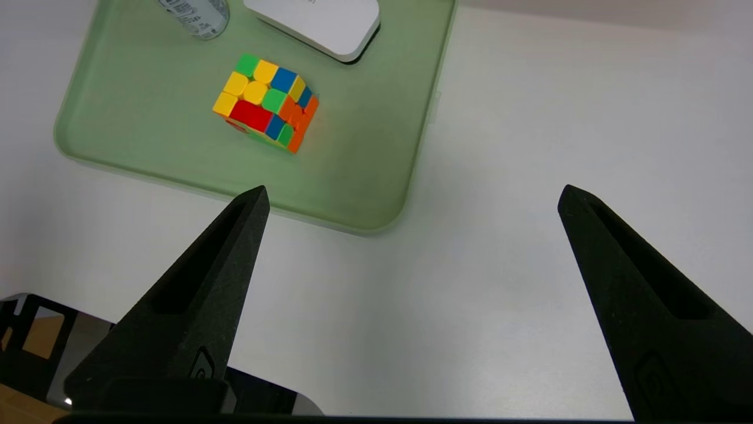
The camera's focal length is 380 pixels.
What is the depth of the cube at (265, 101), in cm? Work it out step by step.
Real span ≈ 7.6 cm
Edges: (225, 83), (310, 121)
Apparent span = √((310 − 225)² + (121 − 83)²) = 93 px
Depth = focal length × real span ÷ apparent span = 380 × 7.6 ÷ 93 = 31.1 cm
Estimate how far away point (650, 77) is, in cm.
30.8
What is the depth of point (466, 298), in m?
0.307
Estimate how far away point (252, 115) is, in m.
0.302
